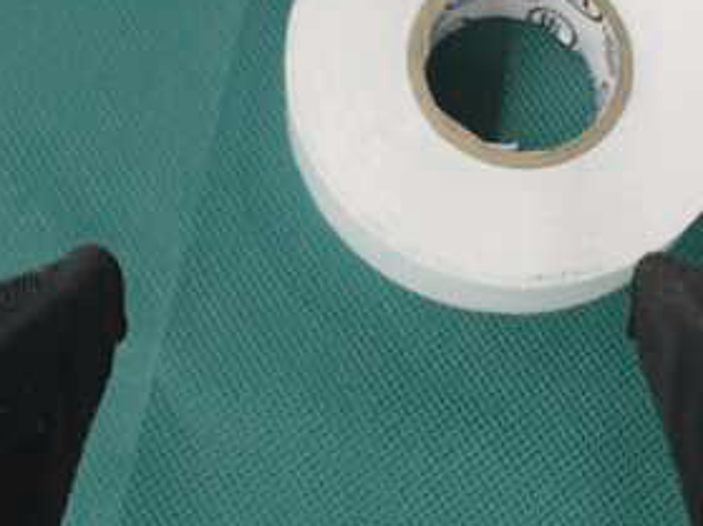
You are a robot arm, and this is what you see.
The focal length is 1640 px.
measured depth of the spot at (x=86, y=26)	28.2 cm.
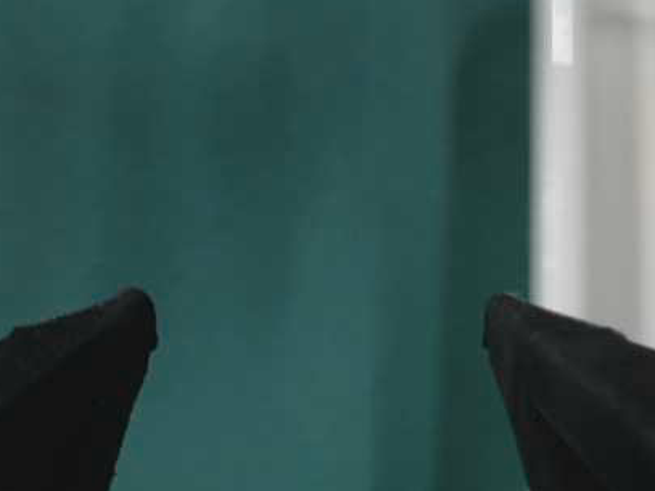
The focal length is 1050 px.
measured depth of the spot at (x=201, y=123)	26.6 cm.
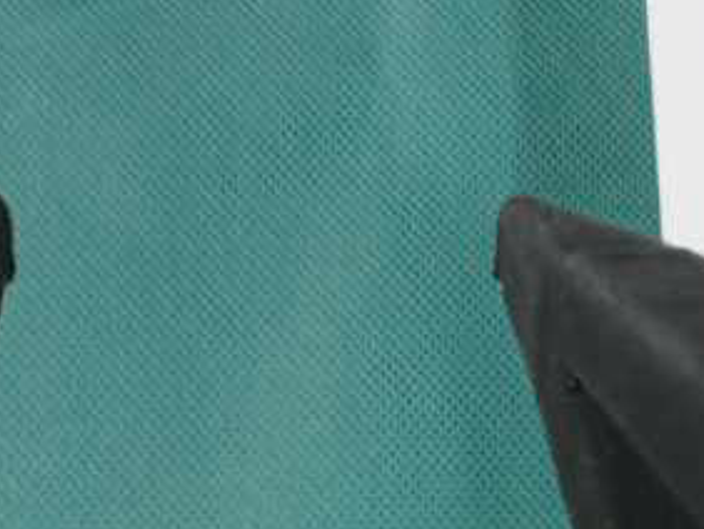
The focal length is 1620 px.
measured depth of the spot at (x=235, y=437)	25.0 cm.
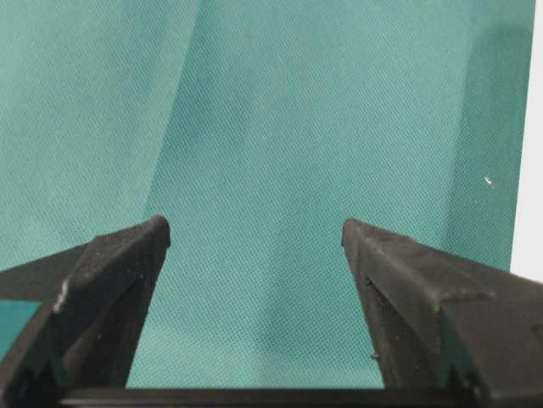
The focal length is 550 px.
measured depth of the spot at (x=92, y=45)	24.7 cm.
